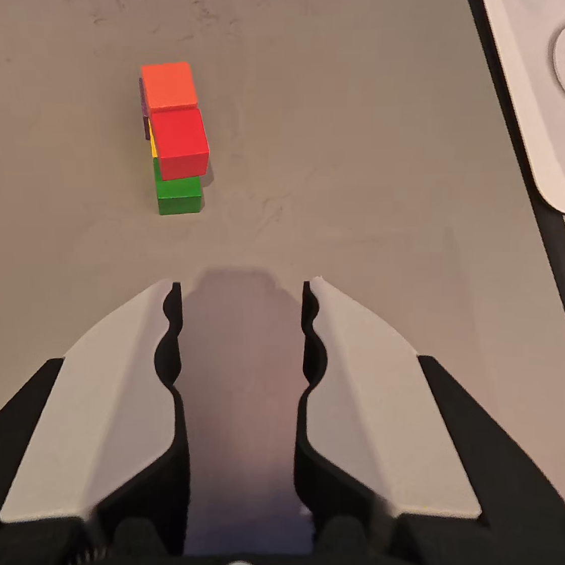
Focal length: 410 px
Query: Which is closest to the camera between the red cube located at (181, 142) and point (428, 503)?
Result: point (428, 503)
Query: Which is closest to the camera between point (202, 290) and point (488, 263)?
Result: point (202, 290)
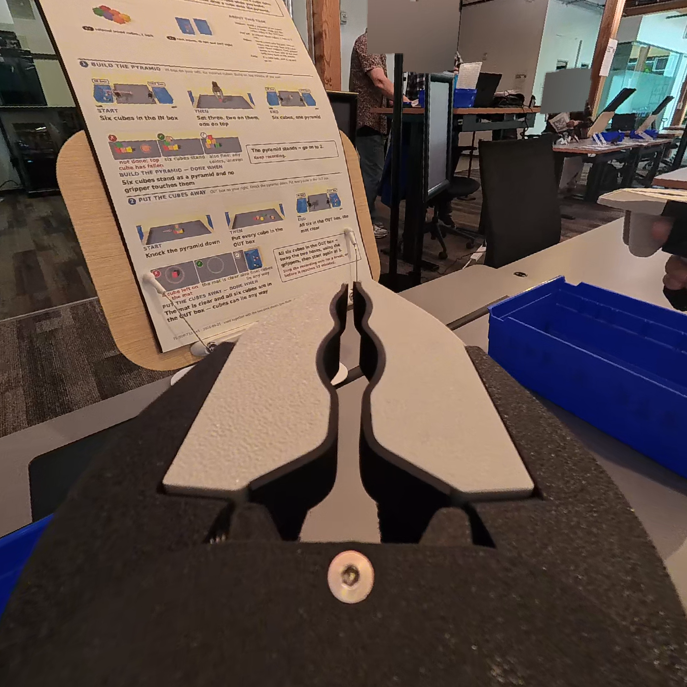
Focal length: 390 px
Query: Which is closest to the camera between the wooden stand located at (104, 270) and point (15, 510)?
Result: wooden stand located at (104, 270)
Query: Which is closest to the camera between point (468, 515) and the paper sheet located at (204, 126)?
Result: point (468, 515)
